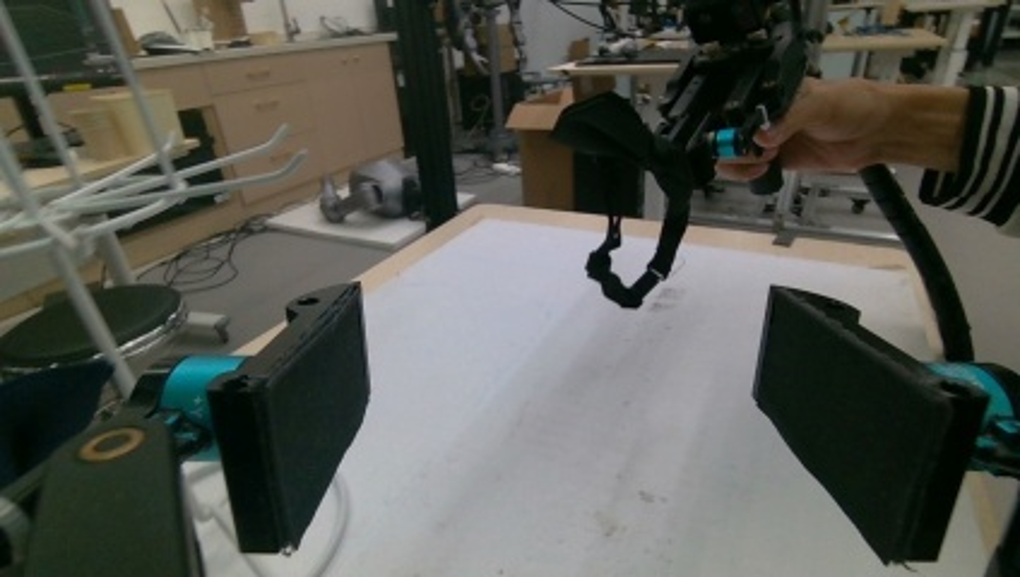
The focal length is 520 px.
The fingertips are 19.7 cm off the tabletop.
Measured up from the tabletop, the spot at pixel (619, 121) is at 21.0 cm.
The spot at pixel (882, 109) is 19.2 cm above the tabletop.
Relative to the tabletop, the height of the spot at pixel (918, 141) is 17.1 cm.
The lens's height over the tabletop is 25.6 cm.
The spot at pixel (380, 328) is 0.0 cm above the tabletop.
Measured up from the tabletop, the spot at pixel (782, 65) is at 22.4 cm.
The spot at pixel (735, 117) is 20.1 cm above the tabletop.
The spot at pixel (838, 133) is 17.9 cm above the tabletop.
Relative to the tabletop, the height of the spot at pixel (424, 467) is 0.0 cm.
